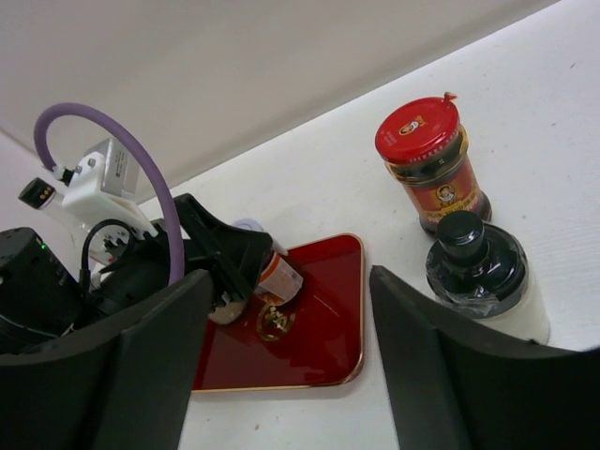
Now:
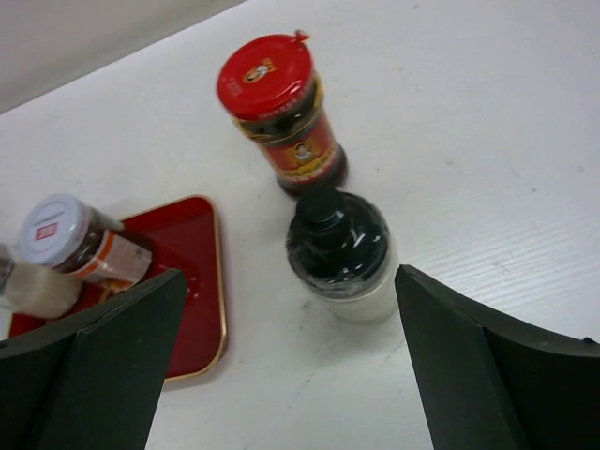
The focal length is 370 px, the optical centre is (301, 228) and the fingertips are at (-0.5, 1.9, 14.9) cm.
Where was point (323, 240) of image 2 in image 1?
[460, 260]
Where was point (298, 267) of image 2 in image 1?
[436, 284]
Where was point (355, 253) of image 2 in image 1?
[491, 274]
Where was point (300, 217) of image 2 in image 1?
[440, 236]
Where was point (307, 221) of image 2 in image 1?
[446, 238]
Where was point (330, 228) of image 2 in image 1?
[467, 243]
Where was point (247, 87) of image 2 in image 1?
[400, 138]
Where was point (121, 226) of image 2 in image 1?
[286, 252]
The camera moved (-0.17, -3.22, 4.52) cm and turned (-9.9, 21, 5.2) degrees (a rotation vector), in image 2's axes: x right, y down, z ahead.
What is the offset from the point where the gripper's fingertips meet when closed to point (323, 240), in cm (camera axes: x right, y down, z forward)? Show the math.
In image 1: (460, 260)
Lens distortion: small
With the camera's turn undone = (460, 260) rotated by (9.9, -21, -5.2) degrees = (315, 188)
Parallax in y = 188 - 240 = -52 px
Pixels from centre = 188 - 228 = -40 px
Depth = (focal length * move down - pixels from centre * move ahead) / parallax = (370 * (-3.22) - (-40) * 4.52) / (-52) = (-1191.4 - (-180.8)) / (-52) = -1010.6 / (-52) = 19.4 cm
Right of the camera = (x - centre x) * depth / focal length = (323 - 301) * 19.4 / 370 = 1.2 cm
Down from the camera = (y - centre y) * depth / focal length = (240 - 228) * 19.4 / 370 = 0.6 cm
From the fingertips = (right, down, depth) - fingertips = (1.2, 0.6, 19.4) - (-0.5, 1.9, 14.9) = (1.7, -1.3, 4.5) cm
Between the fingers? no
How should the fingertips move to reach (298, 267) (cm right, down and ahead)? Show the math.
In image 1: (436, 284)
Lens distortion: small
With the camera's turn undone = (436, 284) rotated by (9.9, -21, -5.2) degrees = (296, 212)
Parallax in y = 212 - 267 = -55 px
Pixels from centre = 212 - 228 = -16 px
Depth = (focal length * move down - pixels from centre * move ahead) / parallax = (370 * (-3.22) - (-16) * 4.52) / (-55) = (-1191.4 - (-72.32)) / (-55) = -1119.08 / (-55) = 20.3 cm
Right of the camera = (x - centre x) * depth / focal length = (298 - 301) * 20.3 / 370 = -0.2 cm
Down from the camera = (y - centre y) * depth / focal length = (267 - 228) * 20.3 / 370 = 2.1 cm
From the fingertips = (right, down, depth) - fingertips = (-0.2, 2.1, 20.3) - (-0.5, 1.9, 14.9) = (0.3, 0.2, 5.4) cm
Between the fingers? no
